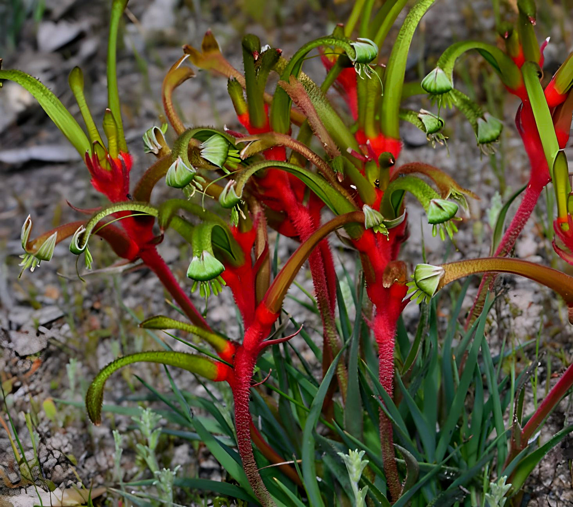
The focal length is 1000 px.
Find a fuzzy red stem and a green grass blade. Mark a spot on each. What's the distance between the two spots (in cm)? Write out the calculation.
Fuzzy red stem: pixel (387, 384), depth ≈ 40.1 cm
Green grass blade: pixel (463, 384), depth ≈ 43.2 cm
Difference across the image ≈ 3.6 cm
Depth difference = 43.2 - 40.1 = 3.1 cm
Total distance = √(difference across the image² + depth difference²) = √(3.6² + 3.1²) = 4.8 cm
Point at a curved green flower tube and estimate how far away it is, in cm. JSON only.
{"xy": [152, 357], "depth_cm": 36.6}
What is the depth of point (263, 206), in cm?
40.5
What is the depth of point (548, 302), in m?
0.57
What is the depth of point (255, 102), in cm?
37.6
